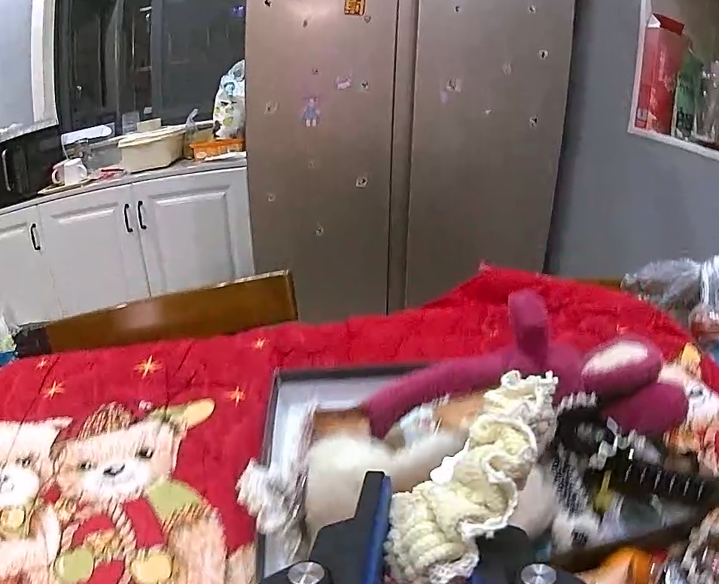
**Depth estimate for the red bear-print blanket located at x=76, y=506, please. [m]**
0.299 metres.

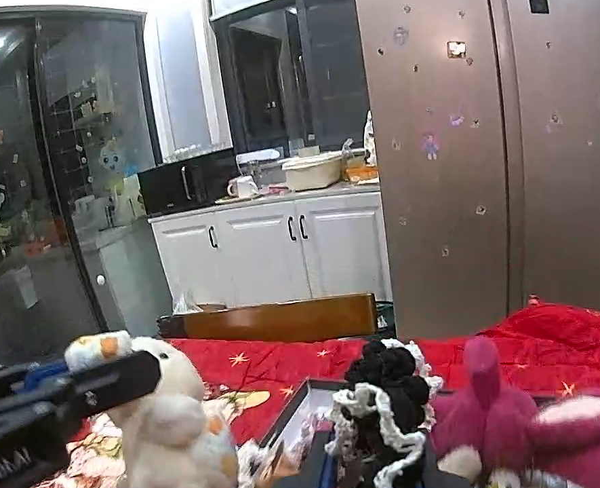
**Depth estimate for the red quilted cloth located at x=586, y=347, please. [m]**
0.421 metres.

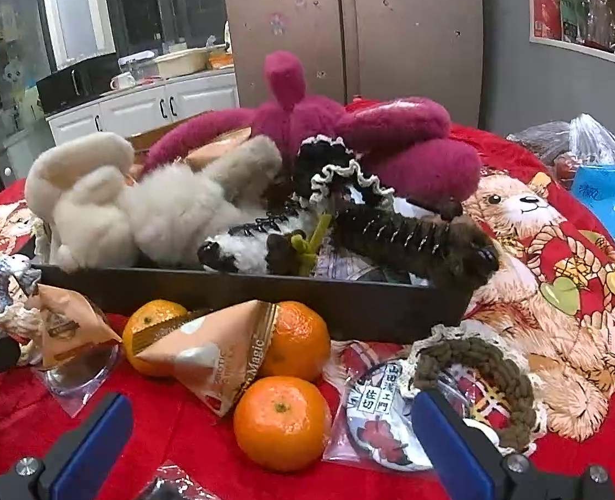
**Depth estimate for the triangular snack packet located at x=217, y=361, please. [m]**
0.123 metres.

